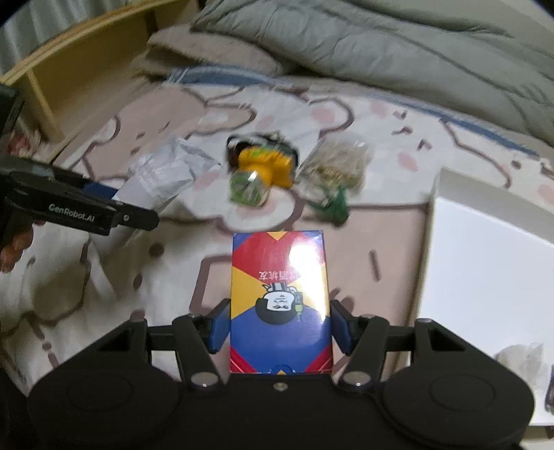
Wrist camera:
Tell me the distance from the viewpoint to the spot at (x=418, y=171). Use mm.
337 millimetres

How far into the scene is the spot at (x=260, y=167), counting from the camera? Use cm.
31.6 centimetres

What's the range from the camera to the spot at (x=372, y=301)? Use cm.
22.6 centimetres

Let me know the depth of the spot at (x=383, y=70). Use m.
0.516 metres

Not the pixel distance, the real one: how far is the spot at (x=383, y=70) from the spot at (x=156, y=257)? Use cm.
62.5 centimetres

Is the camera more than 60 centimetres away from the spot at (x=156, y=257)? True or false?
false

